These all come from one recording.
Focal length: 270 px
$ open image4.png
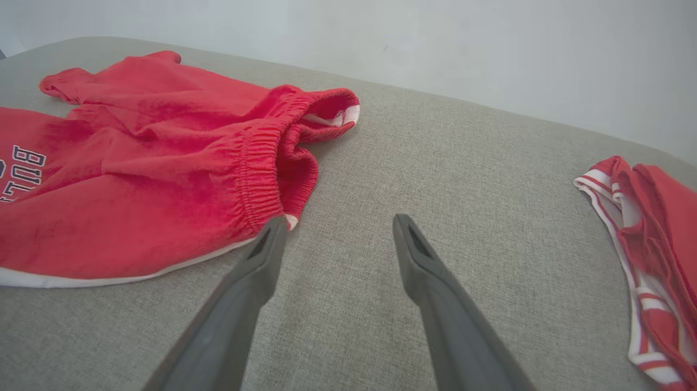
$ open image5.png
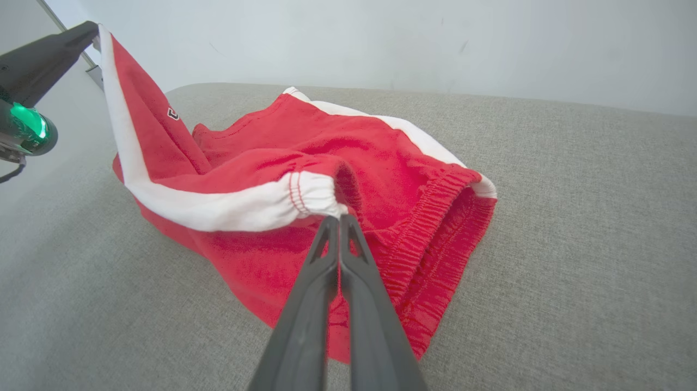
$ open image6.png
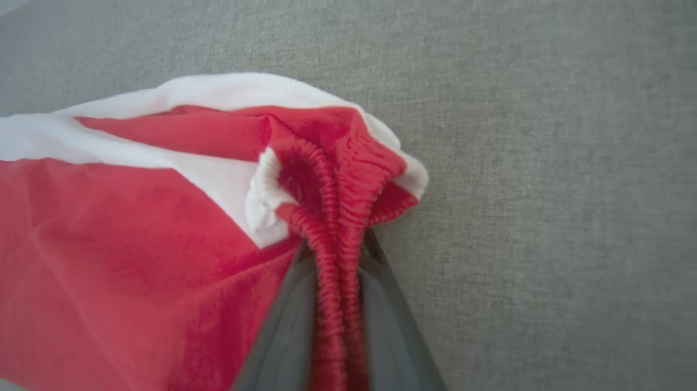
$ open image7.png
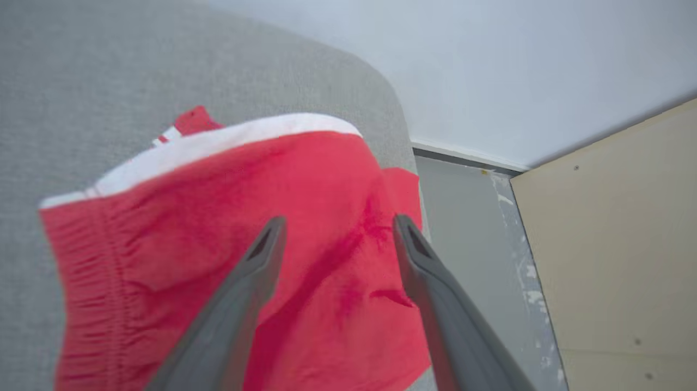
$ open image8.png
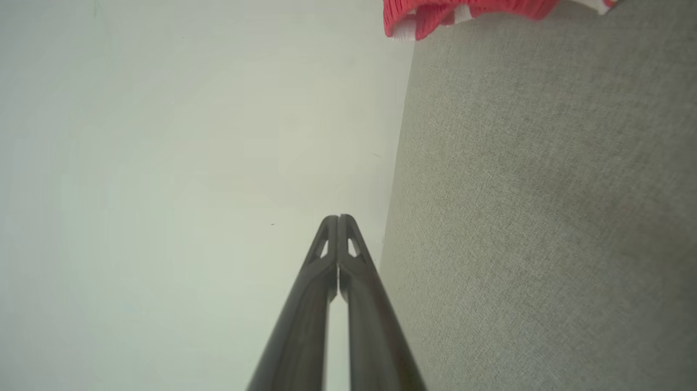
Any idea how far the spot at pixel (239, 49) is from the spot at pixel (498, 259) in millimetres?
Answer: 533 mm
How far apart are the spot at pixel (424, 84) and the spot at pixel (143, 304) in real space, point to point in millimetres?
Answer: 774 mm
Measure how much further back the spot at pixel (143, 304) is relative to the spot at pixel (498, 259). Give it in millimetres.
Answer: 446 mm
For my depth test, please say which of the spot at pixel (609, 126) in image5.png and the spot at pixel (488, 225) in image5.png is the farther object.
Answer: the spot at pixel (609, 126) in image5.png
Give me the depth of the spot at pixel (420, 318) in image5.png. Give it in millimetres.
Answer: 138 mm
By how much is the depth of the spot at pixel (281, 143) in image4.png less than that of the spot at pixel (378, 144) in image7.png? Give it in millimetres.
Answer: 109 mm
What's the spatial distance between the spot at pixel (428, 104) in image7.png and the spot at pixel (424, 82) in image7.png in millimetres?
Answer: 76 mm
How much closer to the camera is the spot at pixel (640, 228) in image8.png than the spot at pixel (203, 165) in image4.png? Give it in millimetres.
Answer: 52 mm
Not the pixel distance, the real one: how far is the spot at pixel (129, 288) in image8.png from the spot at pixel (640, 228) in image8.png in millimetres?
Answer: 833 mm
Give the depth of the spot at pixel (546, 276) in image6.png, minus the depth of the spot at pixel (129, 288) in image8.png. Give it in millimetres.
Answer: -531 mm
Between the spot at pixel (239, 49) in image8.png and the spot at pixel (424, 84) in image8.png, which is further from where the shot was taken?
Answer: the spot at pixel (239, 49) in image8.png
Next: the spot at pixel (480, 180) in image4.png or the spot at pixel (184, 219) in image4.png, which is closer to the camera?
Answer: the spot at pixel (184, 219) in image4.png
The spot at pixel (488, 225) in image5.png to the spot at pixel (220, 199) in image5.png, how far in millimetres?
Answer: 161 mm
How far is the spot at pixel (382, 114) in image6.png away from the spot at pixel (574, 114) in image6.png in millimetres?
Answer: 61 mm
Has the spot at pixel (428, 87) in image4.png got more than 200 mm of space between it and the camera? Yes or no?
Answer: yes
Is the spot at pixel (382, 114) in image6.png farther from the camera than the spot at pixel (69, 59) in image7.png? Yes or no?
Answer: no
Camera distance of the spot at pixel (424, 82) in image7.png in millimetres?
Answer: 531 mm
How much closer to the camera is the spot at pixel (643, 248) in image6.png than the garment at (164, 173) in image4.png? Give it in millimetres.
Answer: 93 mm
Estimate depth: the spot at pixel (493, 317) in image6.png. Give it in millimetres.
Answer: 84 mm
